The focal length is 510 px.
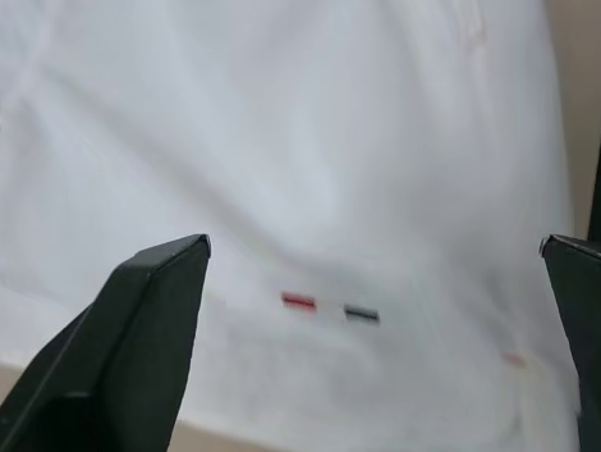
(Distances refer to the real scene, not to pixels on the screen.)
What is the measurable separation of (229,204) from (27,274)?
105 millimetres

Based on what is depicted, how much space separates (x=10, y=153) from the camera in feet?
0.845

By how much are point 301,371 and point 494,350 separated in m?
0.072

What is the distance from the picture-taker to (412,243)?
0.189m

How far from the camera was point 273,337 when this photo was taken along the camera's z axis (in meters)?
0.200

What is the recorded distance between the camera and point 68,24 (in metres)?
0.263

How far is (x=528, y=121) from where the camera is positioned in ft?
0.604

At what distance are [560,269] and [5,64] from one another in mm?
286

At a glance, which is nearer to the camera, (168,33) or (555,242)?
(555,242)

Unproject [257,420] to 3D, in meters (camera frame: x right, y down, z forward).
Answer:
(-0.016, 0.075, 0.196)

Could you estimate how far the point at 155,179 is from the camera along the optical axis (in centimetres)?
22.9

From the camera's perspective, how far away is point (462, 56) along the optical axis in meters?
0.196

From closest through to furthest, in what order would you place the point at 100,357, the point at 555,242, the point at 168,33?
the point at 100,357, the point at 555,242, the point at 168,33

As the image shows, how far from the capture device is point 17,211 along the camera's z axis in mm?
249

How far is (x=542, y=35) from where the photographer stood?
19.0cm

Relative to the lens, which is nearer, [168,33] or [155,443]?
[155,443]

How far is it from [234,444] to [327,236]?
89 mm

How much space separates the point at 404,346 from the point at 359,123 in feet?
0.295

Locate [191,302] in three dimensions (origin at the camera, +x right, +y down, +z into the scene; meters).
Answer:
(-0.020, 0.014, 0.093)

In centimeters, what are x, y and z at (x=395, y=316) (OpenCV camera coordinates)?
(3.6, 3.4, 18.7)

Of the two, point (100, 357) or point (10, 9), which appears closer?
point (100, 357)

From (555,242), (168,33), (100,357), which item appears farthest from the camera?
(168,33)

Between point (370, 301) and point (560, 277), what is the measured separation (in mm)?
100
